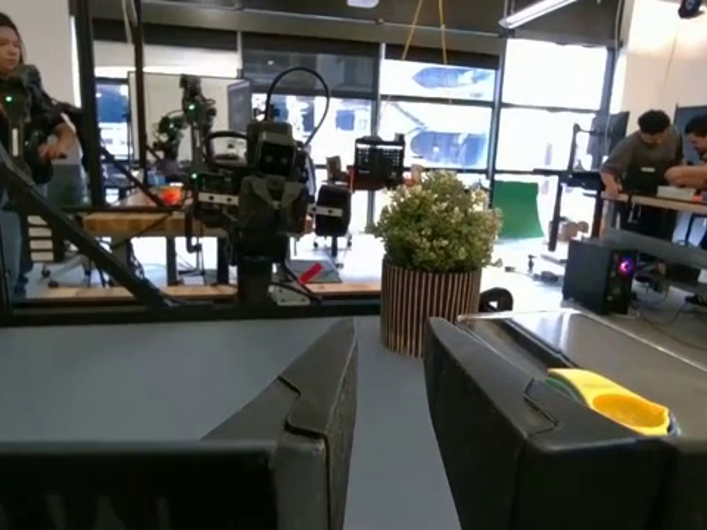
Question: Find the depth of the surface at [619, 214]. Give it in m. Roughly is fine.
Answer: Close to 3.26 m.

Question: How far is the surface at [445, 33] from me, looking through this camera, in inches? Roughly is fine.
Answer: About 152 in from the camera.

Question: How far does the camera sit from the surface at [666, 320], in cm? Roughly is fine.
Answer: It's about 292 cm away.

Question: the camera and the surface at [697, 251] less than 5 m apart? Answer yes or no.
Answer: yes

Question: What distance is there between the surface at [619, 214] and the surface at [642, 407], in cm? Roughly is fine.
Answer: They're about 334 cm apart.

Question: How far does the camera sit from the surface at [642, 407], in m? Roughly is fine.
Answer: About 0.35 m.

